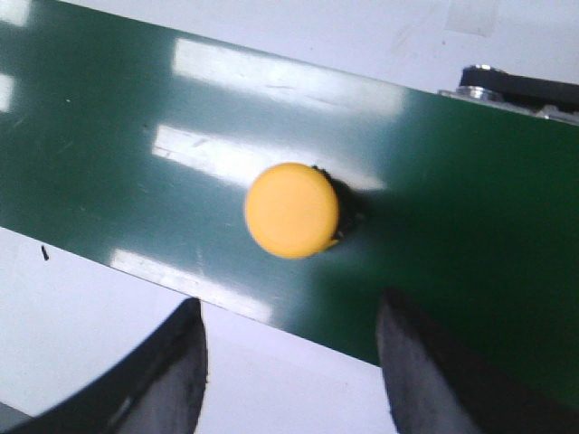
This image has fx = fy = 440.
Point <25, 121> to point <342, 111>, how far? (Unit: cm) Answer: 20.0 cm.
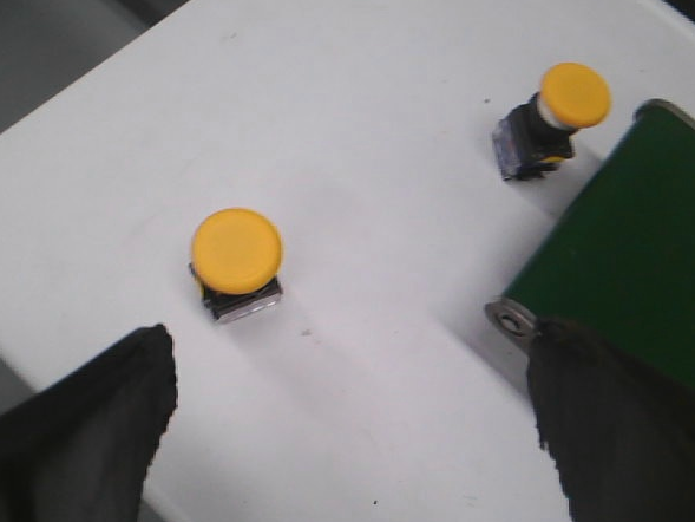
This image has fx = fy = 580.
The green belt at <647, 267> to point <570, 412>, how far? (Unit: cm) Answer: 21.1 cm.
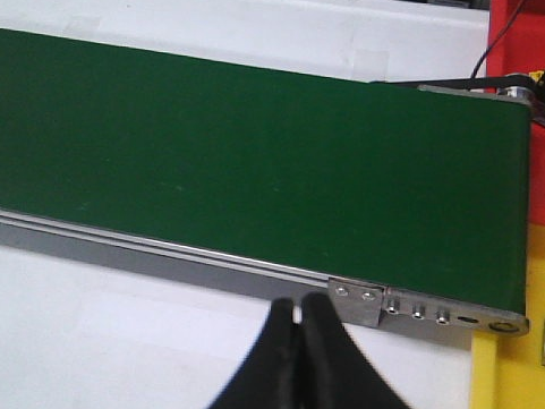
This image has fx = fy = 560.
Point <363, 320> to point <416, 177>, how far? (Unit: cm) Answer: 10.0 cm.
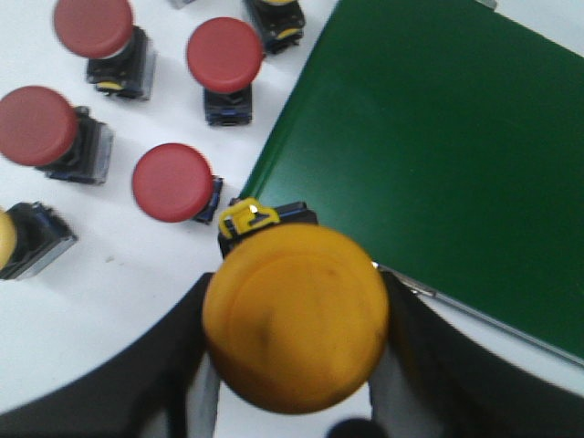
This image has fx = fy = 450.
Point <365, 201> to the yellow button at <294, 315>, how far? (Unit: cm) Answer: 14.3 cm.
